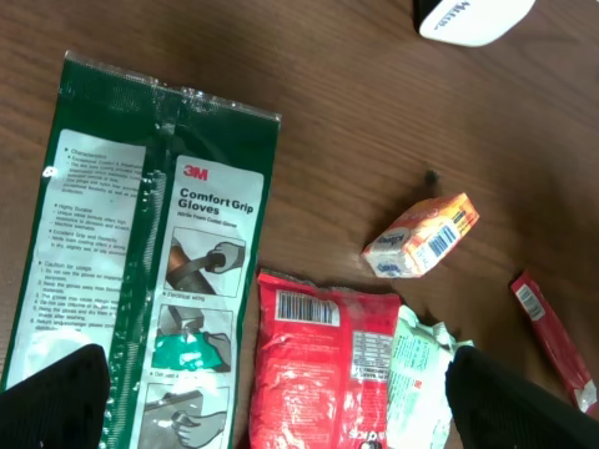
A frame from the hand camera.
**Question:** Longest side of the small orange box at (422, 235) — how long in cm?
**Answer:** The longest measurement of the small orange box at (422, 235) is around 8.7 cm.

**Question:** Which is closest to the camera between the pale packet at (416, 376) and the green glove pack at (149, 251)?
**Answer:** The pale packet at (416, 376) and the green glove pack at (149, 251) differ in depth, and the closer of them is the green glove pack.

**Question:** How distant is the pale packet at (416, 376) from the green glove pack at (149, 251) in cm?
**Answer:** The green glove pack at (149, 251) and the pale packet at (416, 376) are 20.8 cm apart.

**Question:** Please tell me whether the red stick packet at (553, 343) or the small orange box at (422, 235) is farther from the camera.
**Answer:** Of the red stick packet at (553, 343) and the small orange box at (422, 235), the one sitting further away is the red stick packet.

